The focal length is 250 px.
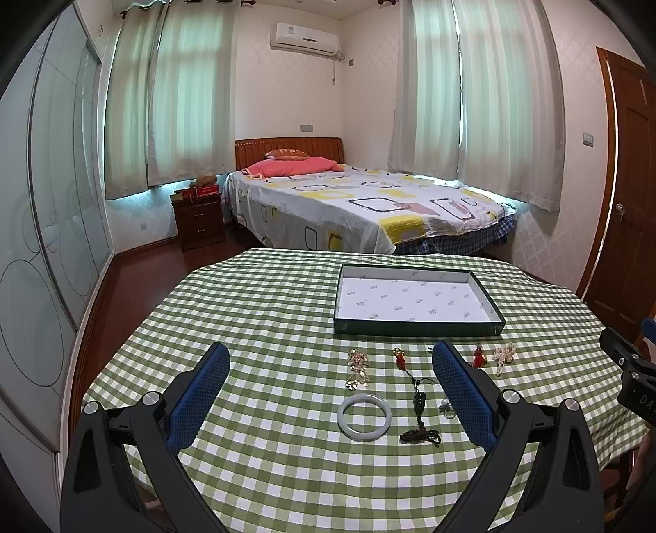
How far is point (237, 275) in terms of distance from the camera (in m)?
0.617

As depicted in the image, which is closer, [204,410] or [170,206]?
[204,410]

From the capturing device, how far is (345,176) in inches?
77.69

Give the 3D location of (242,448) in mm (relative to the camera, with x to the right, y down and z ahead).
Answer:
(-107, 209, 235)

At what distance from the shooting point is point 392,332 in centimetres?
41.7

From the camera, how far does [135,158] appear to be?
1.558 m

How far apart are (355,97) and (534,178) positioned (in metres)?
2.184

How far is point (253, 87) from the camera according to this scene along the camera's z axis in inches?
80.57

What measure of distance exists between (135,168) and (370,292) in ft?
7.704

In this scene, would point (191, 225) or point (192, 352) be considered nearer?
point (192, 352)

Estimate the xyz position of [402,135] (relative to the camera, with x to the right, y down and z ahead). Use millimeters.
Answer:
(669, -1311, 2049)

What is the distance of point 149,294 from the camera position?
55.04 inches

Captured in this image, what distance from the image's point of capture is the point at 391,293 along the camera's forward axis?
54.0 centimetres

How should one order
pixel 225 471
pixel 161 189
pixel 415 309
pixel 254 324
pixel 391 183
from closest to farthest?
pixel 225 471
pixel 254 324
pixel 415 309
pixel 391 183
pixel 161 189

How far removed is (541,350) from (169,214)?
2.774 meters

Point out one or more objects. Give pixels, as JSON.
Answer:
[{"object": "pale bangle", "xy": [364, 417]}]

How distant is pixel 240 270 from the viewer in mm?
637

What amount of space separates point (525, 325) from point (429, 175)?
1.866m
